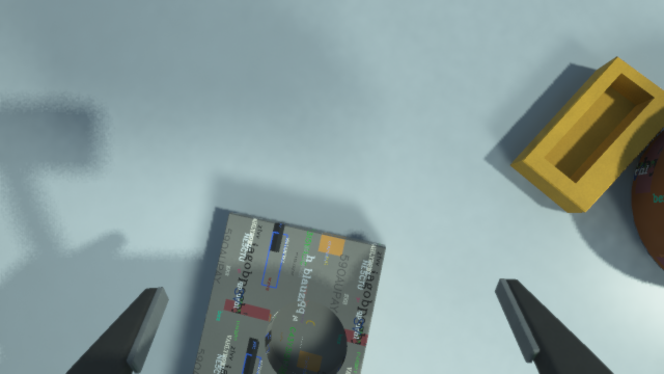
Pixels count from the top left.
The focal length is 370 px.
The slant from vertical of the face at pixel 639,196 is 0 degrees.
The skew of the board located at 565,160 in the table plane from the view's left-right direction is 48 degrees.
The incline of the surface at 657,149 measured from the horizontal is 90 degrees.
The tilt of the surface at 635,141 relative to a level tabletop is 0 degrees.
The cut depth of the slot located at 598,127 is 1 cm.
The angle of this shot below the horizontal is 82 degrees.
